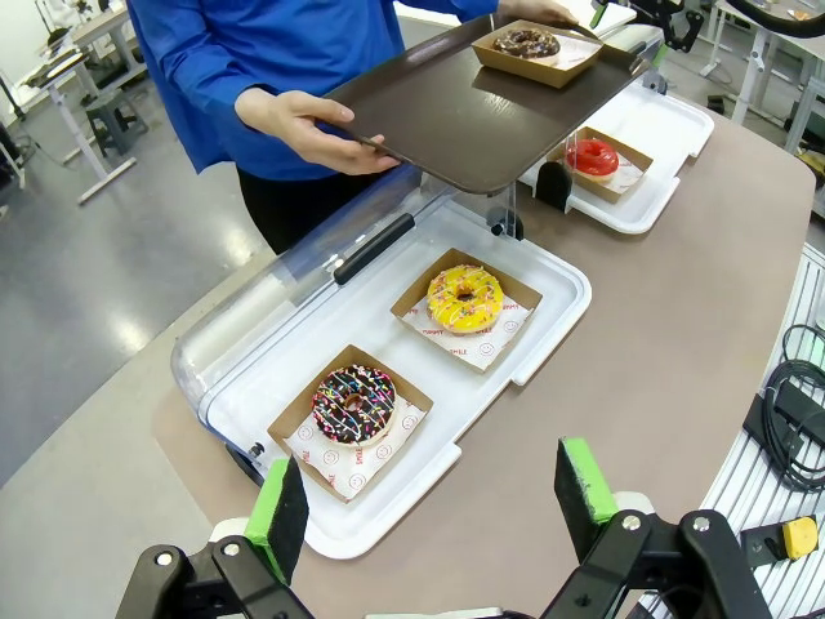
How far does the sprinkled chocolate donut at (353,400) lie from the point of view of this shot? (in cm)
49.8
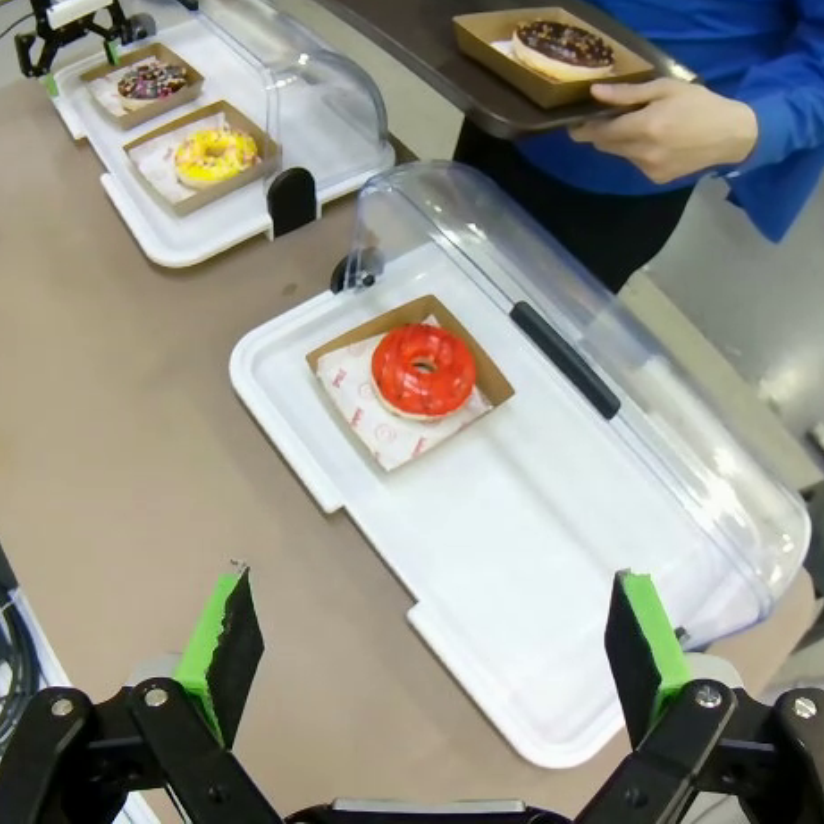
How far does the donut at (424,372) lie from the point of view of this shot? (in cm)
56.4
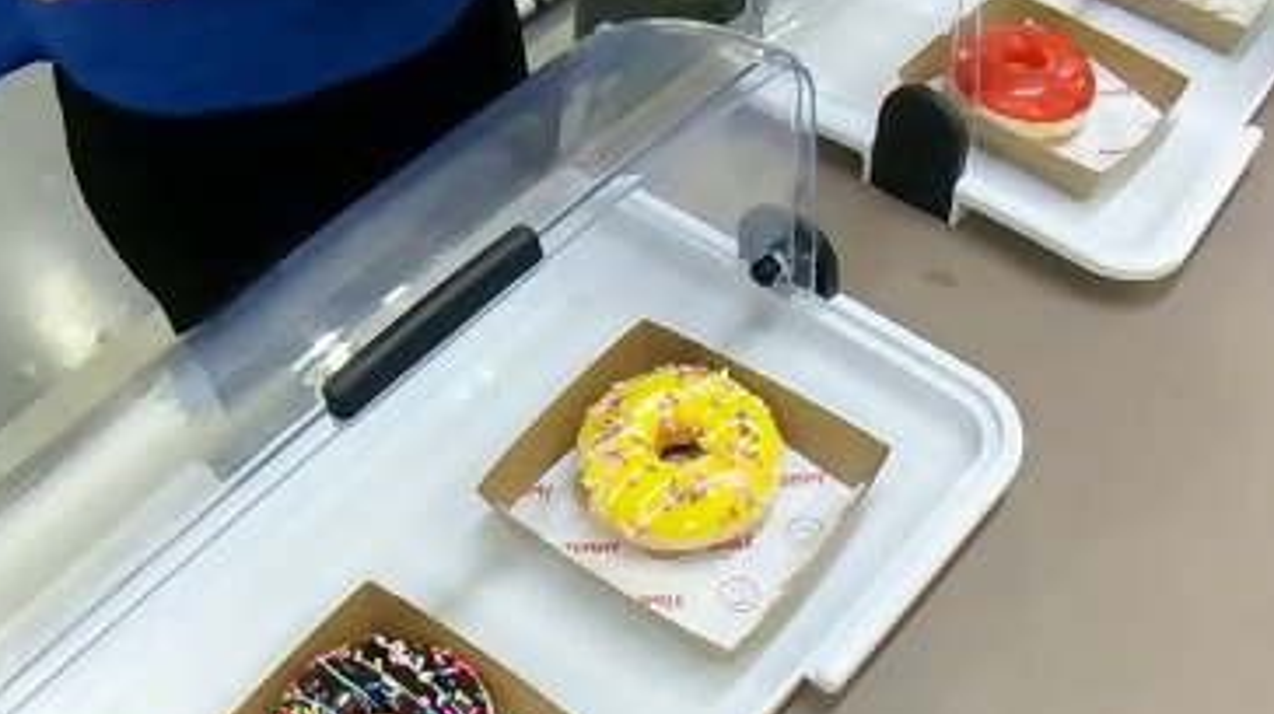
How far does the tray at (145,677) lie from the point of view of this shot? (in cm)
56.8
